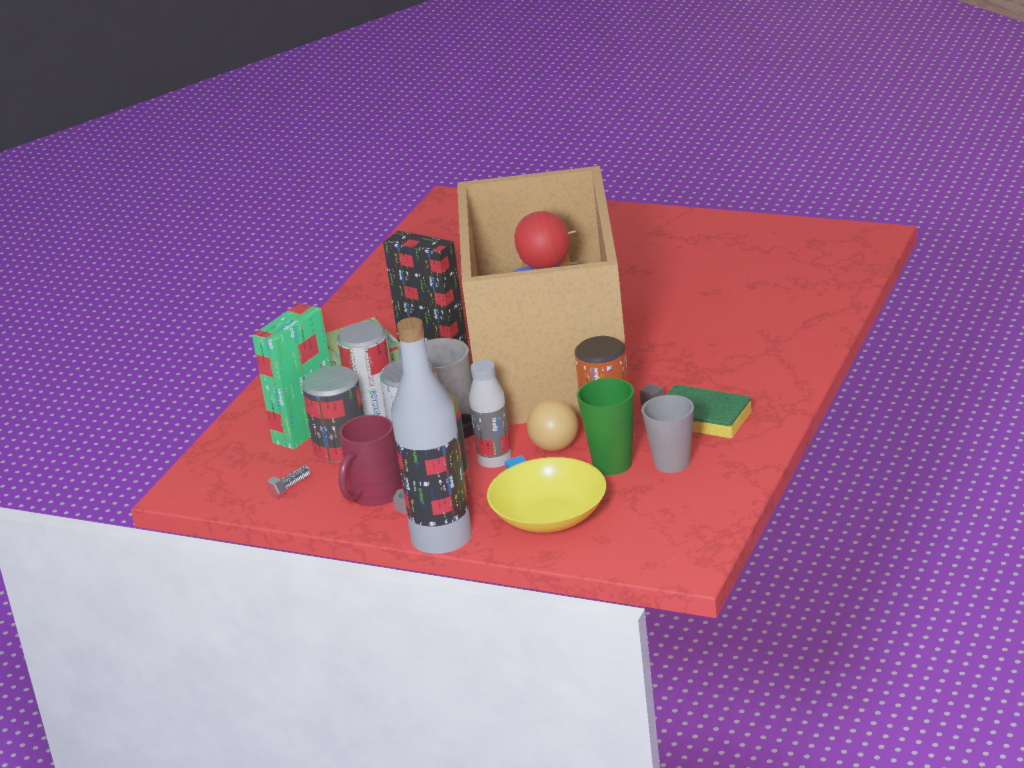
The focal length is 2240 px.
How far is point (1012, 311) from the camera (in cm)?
448.7
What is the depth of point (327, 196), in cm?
530.2
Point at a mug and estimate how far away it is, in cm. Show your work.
Location: (369, 461)
Opposite edges: (359, 416), (373, 505)
Apparent size = √((373 − 359)² + (505 − 416)²) = 90 px
Physical size ≈ 11.5 cm
Distance = focal length × physical size ÷ apparent size = 2240 × 11.5 ÷ 90 = 286.2 cm
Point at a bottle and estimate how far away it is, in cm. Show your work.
Location: (428, 450)
Opposite edges: (395, 439), (457, 430)
Apparent size = √((457 − 395)² + (439 − 430)²) = 63 px
Physical size ≈ 7.4 cm
Distance = focal length × physical size ÷ apparent size = 2240 × 7.4 ÷ 63 = 263.1 cm
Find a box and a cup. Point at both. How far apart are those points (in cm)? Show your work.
Box: at (288, 368), depth ≈ 293.1 cm
Cup: at (608, 423), depth ≈ 279.2 cm
Difference across the image ≈ 41.9 cm
Depth difference = 293.1 − 279.2 = 13.9 cm
Distance = √(difference across the image² + depth difference²) = √(41.9² + 13.9²) = 44.1 cm
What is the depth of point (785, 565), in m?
3.829
